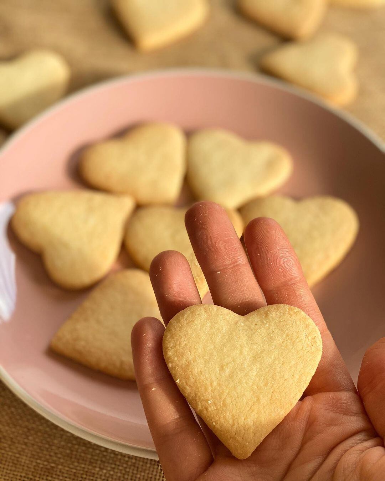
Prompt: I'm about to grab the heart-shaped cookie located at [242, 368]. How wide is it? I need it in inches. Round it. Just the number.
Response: 2

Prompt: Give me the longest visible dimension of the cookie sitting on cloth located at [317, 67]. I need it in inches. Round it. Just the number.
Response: 2

